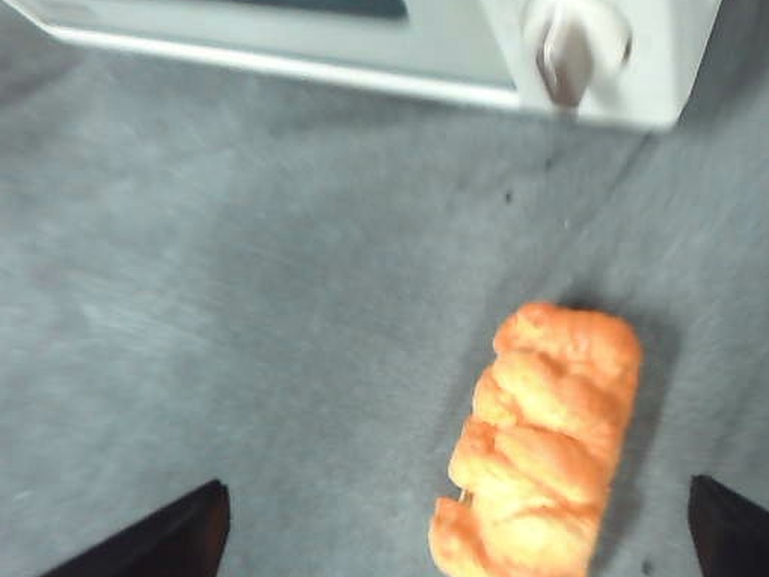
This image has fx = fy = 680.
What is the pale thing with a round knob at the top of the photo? It looks like part of a small appliance, possibly a toaster oven.
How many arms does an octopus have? An octopus has eight arms.
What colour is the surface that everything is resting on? Dull grey
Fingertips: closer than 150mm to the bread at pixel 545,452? Yep.
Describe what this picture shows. An orange, braided-looking piece of bread, possibly a toy, lies on a grey surface near a pale appliance with a knob, with dark gripper tips at the lower edges.
